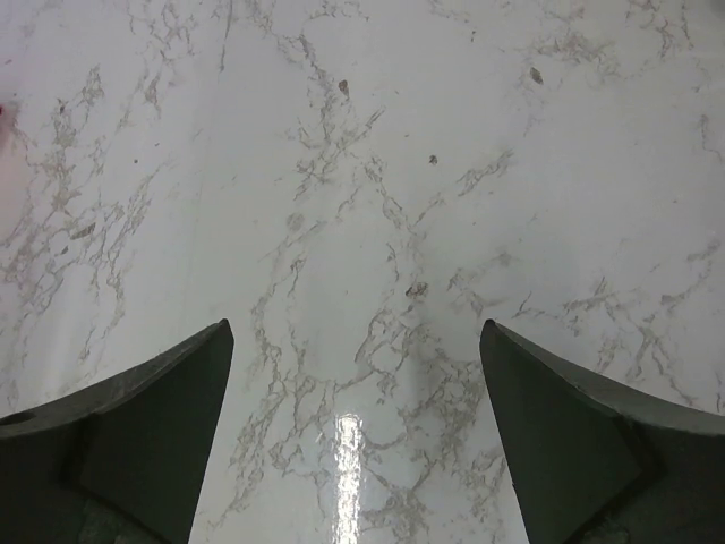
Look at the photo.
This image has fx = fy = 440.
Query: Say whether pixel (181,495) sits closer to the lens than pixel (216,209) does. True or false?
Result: True
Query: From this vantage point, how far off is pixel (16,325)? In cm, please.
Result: The camera is 34.8 cm from pixel (16,325).
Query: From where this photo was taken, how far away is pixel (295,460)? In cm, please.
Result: It's about 24.0 cm away.
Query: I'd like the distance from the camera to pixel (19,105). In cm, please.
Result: The camera is 45.2 cm from pixel (19,105).
